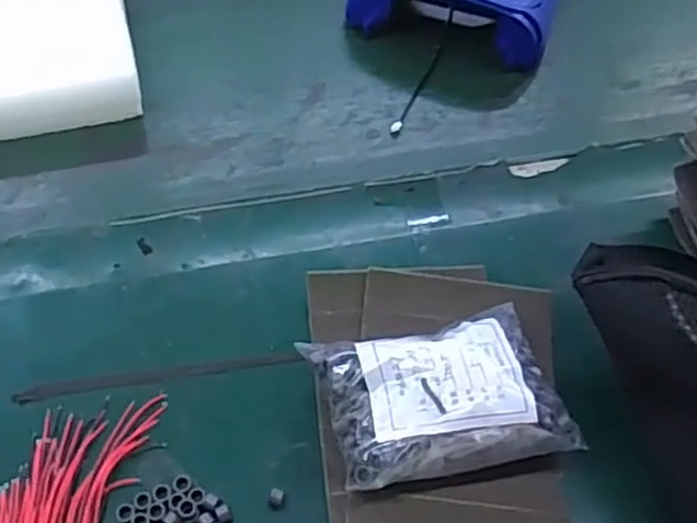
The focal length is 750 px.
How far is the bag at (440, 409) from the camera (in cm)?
43.8
